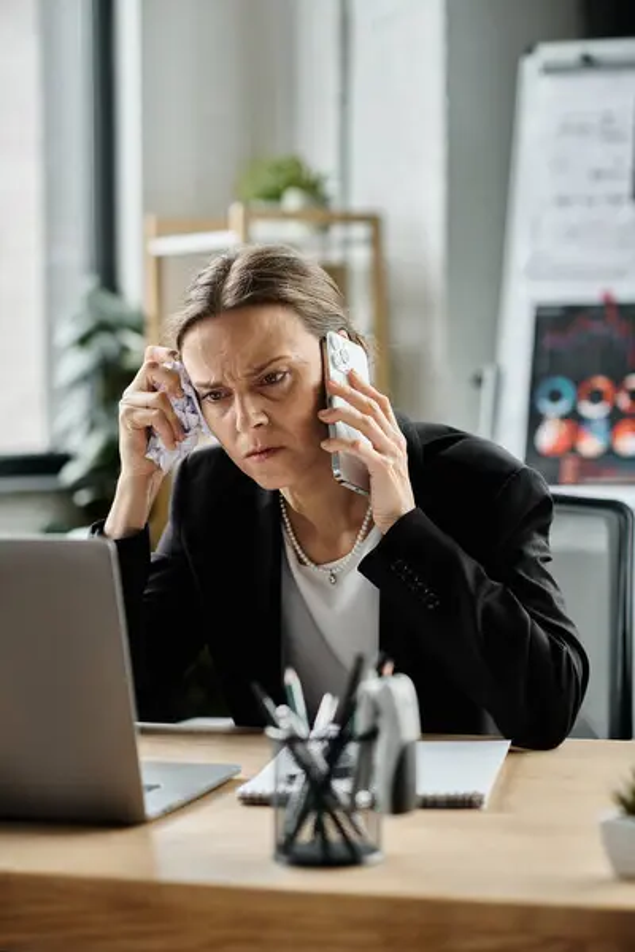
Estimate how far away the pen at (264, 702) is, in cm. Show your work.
Edges: (256, 682), (276, 728)
True size across the line of sight ≈ 3.3 cm
Size in the image = √((276 − 256)² + (728 − 682)²) = 50 px
Focal length ≈ 2270 px
Distance = focal length × true size / size in the image = 2270 × 3.3 / 50 = 149.8 cm
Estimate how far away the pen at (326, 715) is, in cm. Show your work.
Edges: (329, 693), (315, 737)
True size across the line of sight ≈ 3.2 cm
Size in the image = √((329 − 315)² + (737 − 693)²) = 46 px
Distance = focal length × true size / size in the image = 2270 × 3.2 / 46 = 157.9 cm
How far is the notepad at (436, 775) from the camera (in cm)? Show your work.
Edges: (241, 785), (495, 785)
True size across the line of sight ≈ 19.2 cm
Size in the image = 495 − 241 = 254 px
Distance = focal length × true size / size in the image = 2270 × 19.2 / 254 = 171.6 cm
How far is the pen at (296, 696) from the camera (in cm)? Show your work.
Edges: (290, 667), (304, 732)
True size across the line of sight ≈ 4.6 cm
Size in the image = √((304 − 290)² + (732 − 667)²) = 66 px
Distance = focal length × true size / size in the image = 2270 × 4.6 / 66 = 158.2 cm
